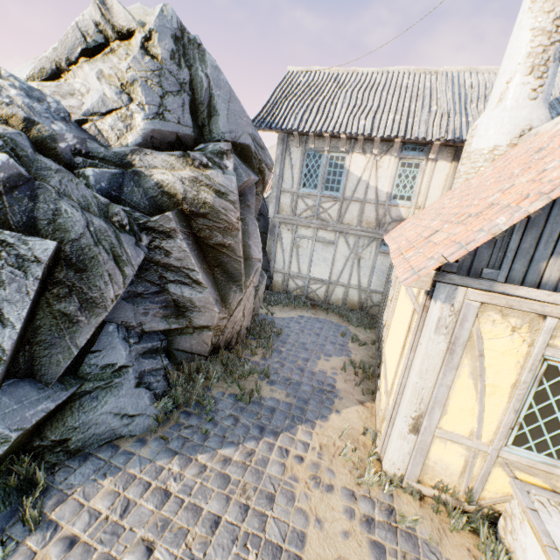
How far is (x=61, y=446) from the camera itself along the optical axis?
376cm

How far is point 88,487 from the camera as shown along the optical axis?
3.44 metres

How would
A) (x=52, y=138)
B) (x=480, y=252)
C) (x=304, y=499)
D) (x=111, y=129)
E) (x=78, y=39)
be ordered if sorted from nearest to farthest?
(x=480, y=252)
(x=304, y=499)
(x=52, y=138)
(x=111, y=129)
(x=78, y=39)

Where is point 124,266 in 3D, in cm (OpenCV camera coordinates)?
(-241, -21, 434)

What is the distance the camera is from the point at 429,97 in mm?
9086

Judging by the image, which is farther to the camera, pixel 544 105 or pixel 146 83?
pixel 544 105

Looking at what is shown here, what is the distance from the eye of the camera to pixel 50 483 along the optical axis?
11.2 ft

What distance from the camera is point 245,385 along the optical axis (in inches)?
223

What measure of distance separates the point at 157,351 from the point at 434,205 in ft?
25.2

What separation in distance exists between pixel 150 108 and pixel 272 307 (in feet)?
21.6

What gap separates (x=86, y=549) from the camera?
113 inches

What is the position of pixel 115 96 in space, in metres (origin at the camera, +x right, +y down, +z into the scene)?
(-2.94, -3.26, 4.98)

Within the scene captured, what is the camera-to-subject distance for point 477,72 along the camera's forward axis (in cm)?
980

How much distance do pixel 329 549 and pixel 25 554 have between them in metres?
3.12

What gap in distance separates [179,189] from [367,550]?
19.7 feet

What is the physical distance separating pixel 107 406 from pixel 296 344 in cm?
452

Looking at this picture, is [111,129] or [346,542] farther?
[111,129]

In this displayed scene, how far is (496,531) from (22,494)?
18.9 feet

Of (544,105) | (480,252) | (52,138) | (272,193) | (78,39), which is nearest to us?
(480,252)

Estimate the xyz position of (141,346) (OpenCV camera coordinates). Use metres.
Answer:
(-2.47, 1.19, 5.00)

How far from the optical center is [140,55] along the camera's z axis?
528 cm

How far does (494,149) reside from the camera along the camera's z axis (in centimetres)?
686

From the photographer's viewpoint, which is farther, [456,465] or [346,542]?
[456,465]
